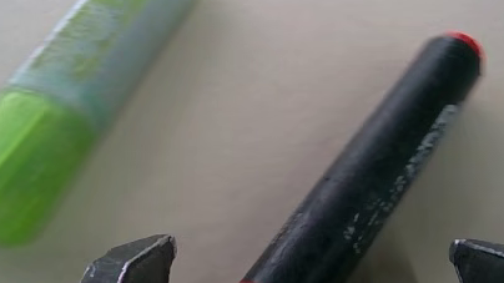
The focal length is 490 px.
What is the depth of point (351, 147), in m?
0.120
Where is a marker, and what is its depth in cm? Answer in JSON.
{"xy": [327, 237], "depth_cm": 10.6}
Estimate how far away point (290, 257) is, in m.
0.104
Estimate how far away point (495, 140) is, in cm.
13.5
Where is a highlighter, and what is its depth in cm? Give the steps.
Pixel: (59, 87)
Endpoints: (34, 53), (112, 122)
Size in pixels = √((112 − 34)² + (122 − 53)²) = 104 px
True size ≈ 2.6 cm
Distance = focal length × true size / size in pixels = 490 × 2.6 / 104 = 12.2 cm
